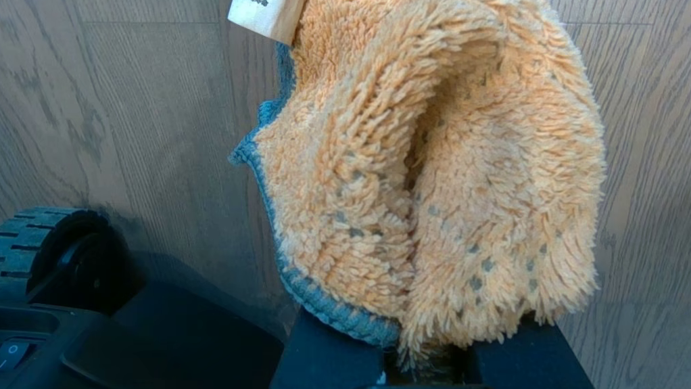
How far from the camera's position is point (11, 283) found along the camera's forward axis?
1.236ft

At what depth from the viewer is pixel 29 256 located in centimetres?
38.8

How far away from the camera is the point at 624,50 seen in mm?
371

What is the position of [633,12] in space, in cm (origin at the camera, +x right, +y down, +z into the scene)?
(24.9, -15.7, 35.6)

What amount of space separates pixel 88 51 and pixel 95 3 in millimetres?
45

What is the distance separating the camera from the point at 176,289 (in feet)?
1.658

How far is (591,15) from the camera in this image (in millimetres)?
361

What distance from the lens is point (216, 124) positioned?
1.435 ft

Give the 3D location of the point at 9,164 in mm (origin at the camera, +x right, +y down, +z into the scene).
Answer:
(-357, -33, 479)

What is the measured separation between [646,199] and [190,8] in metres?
0.485

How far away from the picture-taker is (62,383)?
29.1 centimetres

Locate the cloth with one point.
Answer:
[438, 150]

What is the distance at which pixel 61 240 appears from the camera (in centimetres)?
42.2

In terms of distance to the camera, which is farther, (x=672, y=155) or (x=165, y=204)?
(x=165, y=204)

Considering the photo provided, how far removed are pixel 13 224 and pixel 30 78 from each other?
14.2 cm

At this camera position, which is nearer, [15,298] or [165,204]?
[15,298]

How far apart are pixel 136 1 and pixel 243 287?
32.2 centimetres

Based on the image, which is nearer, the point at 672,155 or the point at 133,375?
the point at 133,375
